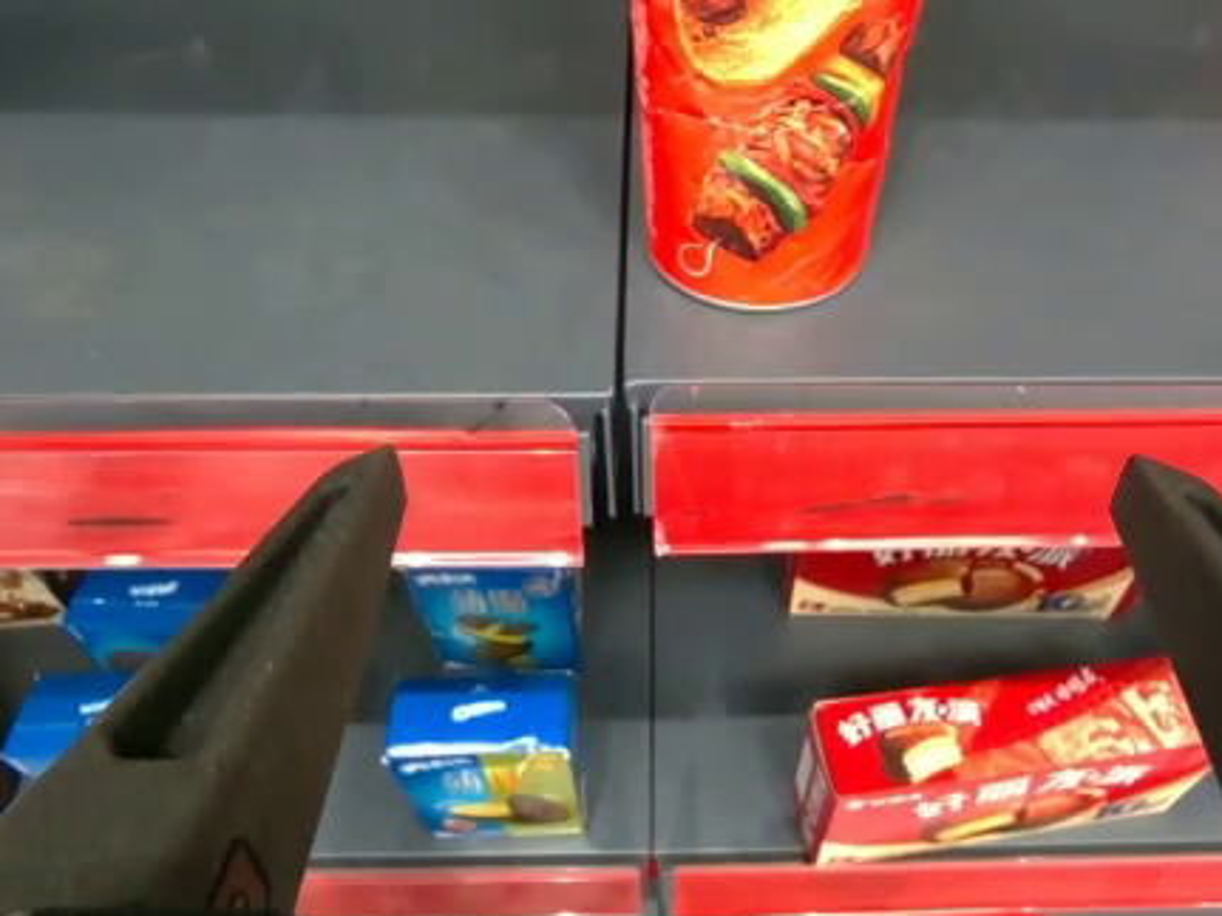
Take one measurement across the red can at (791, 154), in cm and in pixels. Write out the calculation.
Actual size ≈ 6.3 cm
Edges: (642, 154), (886, 154)
Size in pixels = 886 - 642 = 244 px
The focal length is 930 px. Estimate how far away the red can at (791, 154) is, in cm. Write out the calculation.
Distance from the camera = focal length * actual size / size in pixels = 930 * 6.3 / 244 = 24.0 cm
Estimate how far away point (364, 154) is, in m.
0.313
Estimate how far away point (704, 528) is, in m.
0.258
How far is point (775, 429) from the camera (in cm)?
24.5
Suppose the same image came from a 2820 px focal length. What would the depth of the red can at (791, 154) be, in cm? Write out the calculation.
Distance from the camera = focal length * actual size / size in pixels = 2820 * 6.3 / 244 = 72.8 cm
